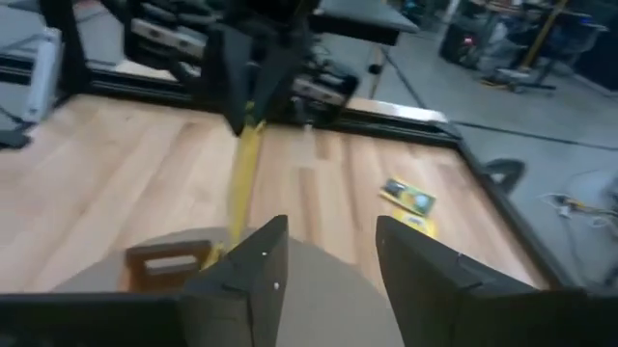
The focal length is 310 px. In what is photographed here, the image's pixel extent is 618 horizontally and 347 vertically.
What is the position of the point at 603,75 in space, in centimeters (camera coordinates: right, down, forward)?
(418.5, -141.0, 438.2)

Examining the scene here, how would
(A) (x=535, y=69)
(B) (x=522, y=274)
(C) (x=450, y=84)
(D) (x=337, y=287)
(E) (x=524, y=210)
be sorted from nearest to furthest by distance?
(D) (x=337, y=287) < (B) (x=522, y=274) < (E) (x=524, y=210) < (C) (x=450, y=84) < (A) (x=535, y=69)

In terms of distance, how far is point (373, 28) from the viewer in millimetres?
884

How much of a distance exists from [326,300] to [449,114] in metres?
3.12

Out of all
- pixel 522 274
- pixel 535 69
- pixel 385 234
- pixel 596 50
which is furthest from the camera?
pixel 596 50

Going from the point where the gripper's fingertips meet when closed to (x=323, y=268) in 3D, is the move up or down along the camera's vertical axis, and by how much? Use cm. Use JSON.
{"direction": "down", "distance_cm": 8.6}

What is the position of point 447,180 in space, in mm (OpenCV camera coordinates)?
(247, 9, 547)

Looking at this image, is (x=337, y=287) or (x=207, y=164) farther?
(x=207, y=164)

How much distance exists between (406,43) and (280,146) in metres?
5.14

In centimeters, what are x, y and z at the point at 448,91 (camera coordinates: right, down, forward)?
(163.0, -96.9, 357.3)

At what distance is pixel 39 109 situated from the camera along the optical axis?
471 mm

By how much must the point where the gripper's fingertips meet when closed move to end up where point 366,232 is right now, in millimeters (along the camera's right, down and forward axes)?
(68, 57, 303)

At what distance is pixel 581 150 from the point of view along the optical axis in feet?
9.48

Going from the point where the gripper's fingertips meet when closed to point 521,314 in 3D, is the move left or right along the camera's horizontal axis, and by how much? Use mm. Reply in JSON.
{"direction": "right", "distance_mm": 22}

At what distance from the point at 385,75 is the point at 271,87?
144.81 inches

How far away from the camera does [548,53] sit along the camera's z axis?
3.89 m

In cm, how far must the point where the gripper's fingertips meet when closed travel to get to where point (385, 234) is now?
1.8

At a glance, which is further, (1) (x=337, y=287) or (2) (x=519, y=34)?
(2) (x=519, y=34)

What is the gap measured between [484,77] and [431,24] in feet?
5.49

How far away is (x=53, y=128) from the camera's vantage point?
0.46 m

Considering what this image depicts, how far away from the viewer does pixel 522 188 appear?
7.209ft

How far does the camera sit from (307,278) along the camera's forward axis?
1.112 feet

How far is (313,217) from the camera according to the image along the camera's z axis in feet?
1.37

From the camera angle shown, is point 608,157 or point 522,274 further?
point 608,157

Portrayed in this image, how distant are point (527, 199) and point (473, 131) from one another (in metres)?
0.90

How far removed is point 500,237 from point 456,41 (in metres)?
4.74

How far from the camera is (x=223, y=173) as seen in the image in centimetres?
45.4
